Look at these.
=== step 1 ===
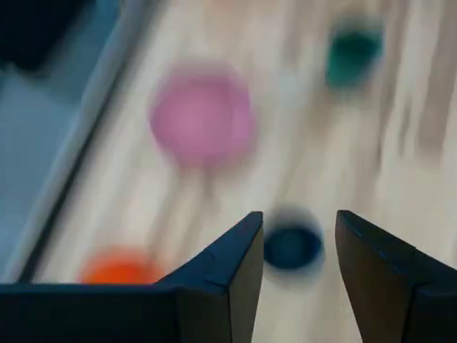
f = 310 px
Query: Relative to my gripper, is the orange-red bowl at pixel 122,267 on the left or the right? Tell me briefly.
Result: Left, no doubt.
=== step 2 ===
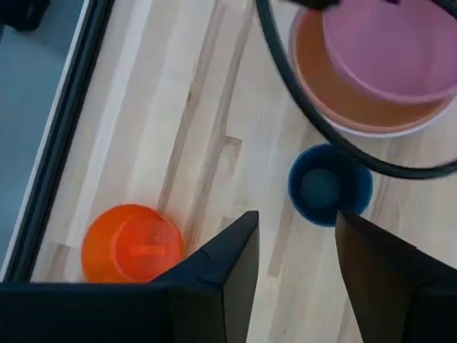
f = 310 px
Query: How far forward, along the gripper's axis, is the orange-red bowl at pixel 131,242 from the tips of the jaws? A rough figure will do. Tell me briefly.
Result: 0.25 m or so.
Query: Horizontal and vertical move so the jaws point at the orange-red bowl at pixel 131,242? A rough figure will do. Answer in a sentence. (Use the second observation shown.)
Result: Adjust 0.19 m left and 0.17 m down.
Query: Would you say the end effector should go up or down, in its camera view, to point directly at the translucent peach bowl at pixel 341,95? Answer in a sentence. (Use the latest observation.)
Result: Head up to aim at the translucent peach bowl at pixel 341,95.
